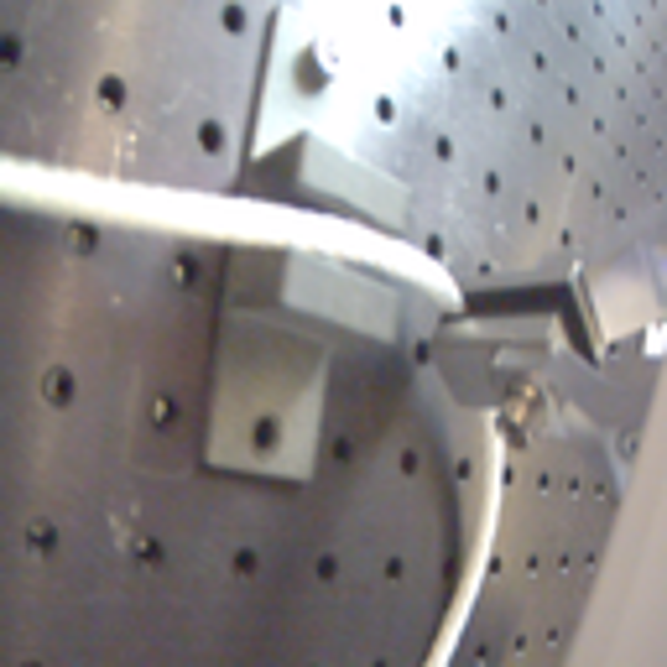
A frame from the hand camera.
Looking at the spot at pixel (346, 33) and the spot at pixel (184, 39), what sits nearer the lens is the spot at pixel (184, 39).
The range from the camera to the spot at pixel (127, 143) is 11.0 centimeters.
Along the camera's viewing axis, the spot at pixel (414, 622) is 16.1 centimeters out.
The distance between the lens and the spot at pixel (117, 346) is 11.0 centimeters.
The spot at pixel (242, 49) sits 12.5 centimeters from the camera.
The range from the camera to the spot at pixel (179, 263) is 12.3 centimeters.
